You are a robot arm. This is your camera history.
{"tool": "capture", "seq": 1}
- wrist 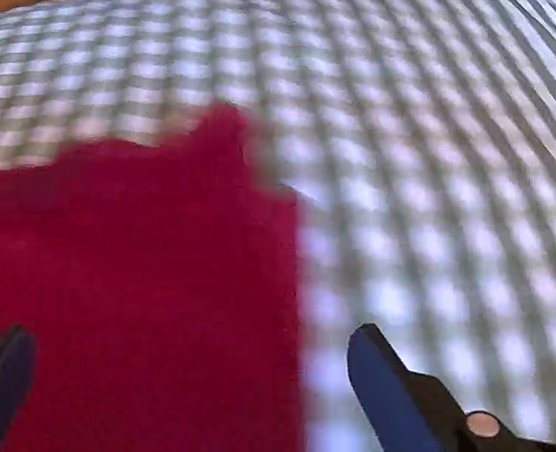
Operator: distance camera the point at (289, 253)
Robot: approx. 20.6 cm
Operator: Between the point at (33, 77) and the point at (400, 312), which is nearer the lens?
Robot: the point at (400, 312)
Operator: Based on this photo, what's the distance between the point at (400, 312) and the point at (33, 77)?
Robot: approx. 31.1 cm
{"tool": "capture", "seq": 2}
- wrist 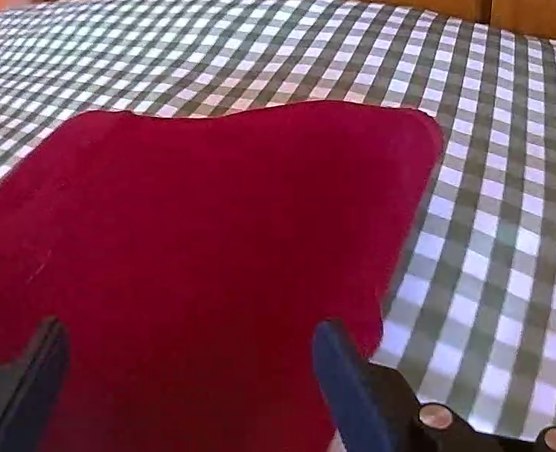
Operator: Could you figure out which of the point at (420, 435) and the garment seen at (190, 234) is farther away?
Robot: the garment seen at (190, 234)
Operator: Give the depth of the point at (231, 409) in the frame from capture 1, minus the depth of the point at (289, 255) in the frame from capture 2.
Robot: -4.8 cm
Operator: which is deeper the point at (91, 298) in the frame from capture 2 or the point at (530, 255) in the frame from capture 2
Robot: the point at (530, 255) in the frame from capture 2
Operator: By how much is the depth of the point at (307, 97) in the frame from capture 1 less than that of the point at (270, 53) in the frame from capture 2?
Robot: 12.1 cm
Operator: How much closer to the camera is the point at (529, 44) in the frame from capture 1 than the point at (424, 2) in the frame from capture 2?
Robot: 13.5 cm
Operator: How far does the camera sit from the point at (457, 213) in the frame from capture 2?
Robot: approx. 25.8 cm
